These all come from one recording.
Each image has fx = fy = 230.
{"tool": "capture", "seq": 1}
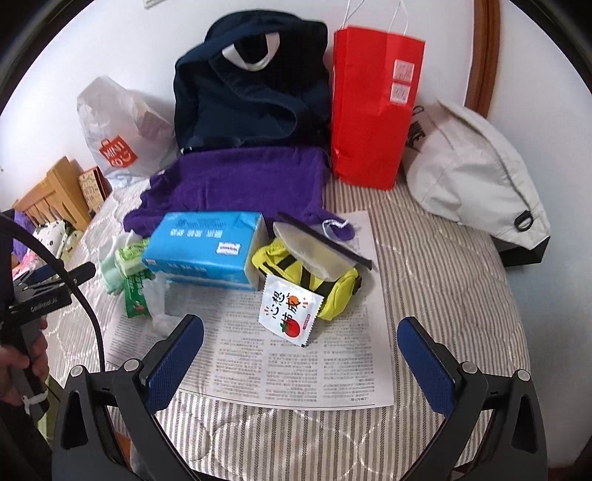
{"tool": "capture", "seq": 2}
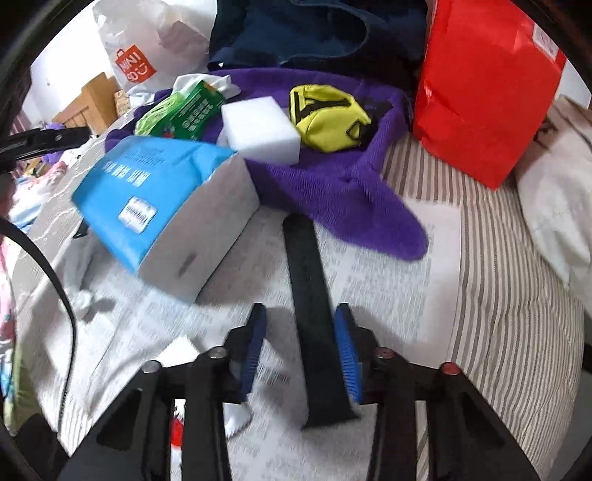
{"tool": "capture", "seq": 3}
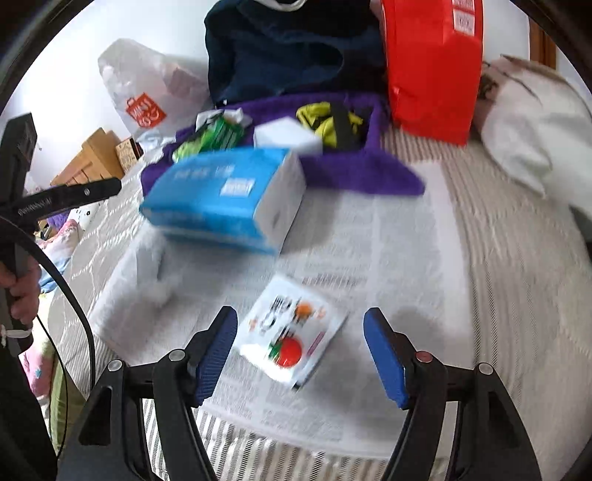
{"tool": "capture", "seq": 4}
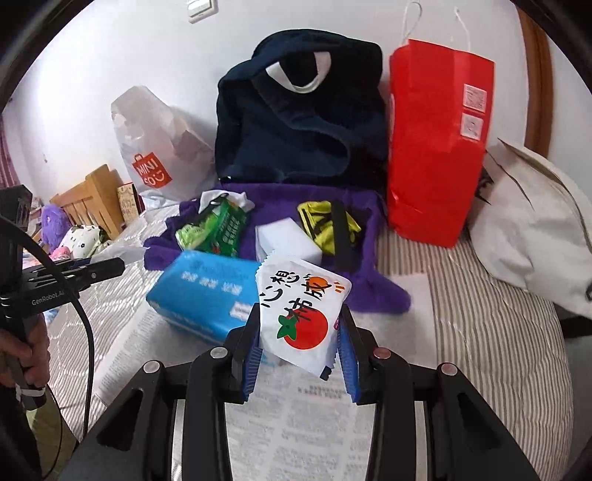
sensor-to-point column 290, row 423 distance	15.5 centimetres
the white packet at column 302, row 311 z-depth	10.8 centimetres
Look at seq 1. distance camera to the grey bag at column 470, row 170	24.4 centimetres
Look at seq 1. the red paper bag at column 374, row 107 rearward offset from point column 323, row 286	4.5 centimetres
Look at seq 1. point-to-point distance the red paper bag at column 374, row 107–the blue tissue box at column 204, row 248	29.9 centimetres
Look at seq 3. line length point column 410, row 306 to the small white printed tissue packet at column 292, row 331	8.5 centimetres
